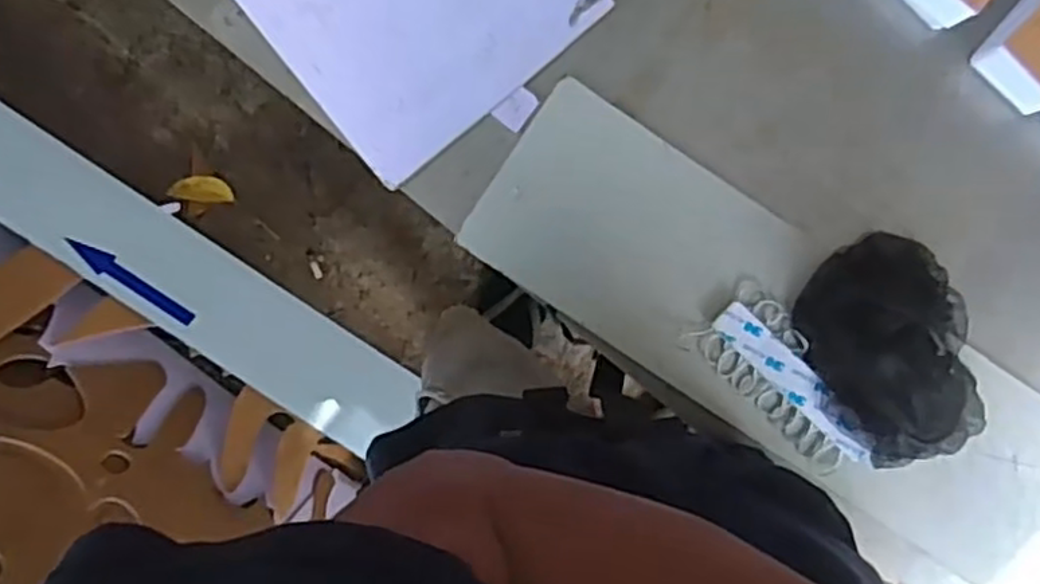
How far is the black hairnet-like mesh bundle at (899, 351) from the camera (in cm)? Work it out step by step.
Endpoints: (842, 246), (954, 453)
True span ≈ 15.8 cm
Span in pixels = sqrt((954 - 842)^2 + (453 - 246)^2) = 235 px
Focal length ≈ 840 px
Depth = focal length * true span / span in pixels = 840 * 15.8 / 235 = 56.5 cm
